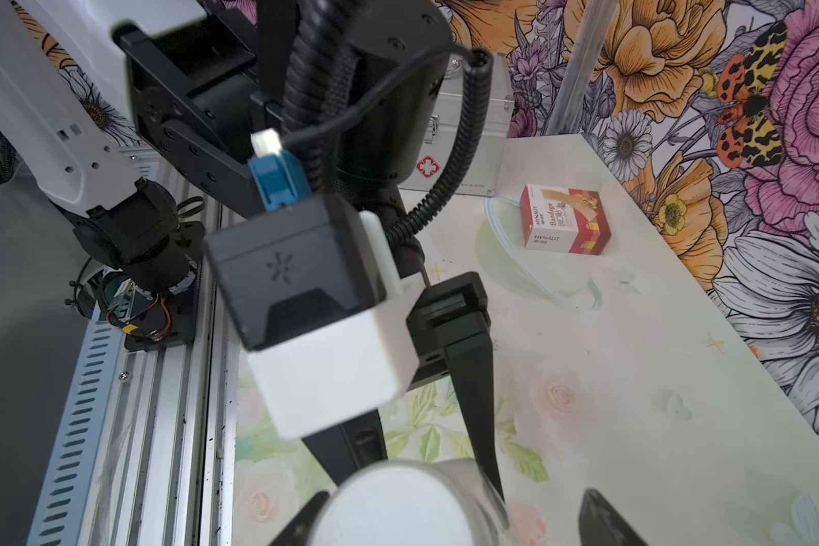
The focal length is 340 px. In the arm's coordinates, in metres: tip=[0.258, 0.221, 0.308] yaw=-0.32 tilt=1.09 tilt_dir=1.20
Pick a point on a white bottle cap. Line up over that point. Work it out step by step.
White bottle cap: at (394, 536)
Where the gripper would land: (458, 505)
Offset right in the picture ≈ -0.015 m
Offset up in the picture ≈ -0.008 m
Picture right, in the arm's axes = (cos(yaw), sin(yaw)) = (cos(-0.32), sin(-0.32)) = (0.949, -0.315)
Picture up, in the arm's axes = (-sin(yaw), cos(yaw)) = (0.315, 0.949)
Move = offset right * picture right + offset up * picture up = -0.015 * (0.949, -0.315) + (-0.008) * (0.315, 0.949) = (-0.017, -0.003) m
Goal = tip + move = (0.258, 0.221) + (-0.017, -0.003) = (0.241, 0.218) m
Distance to move = sqrt((-0.017)^2 + (-0.003)^2) = 0.017 m
Lined up already (within 0.02 m)? 0.017 < 0.02, so yes
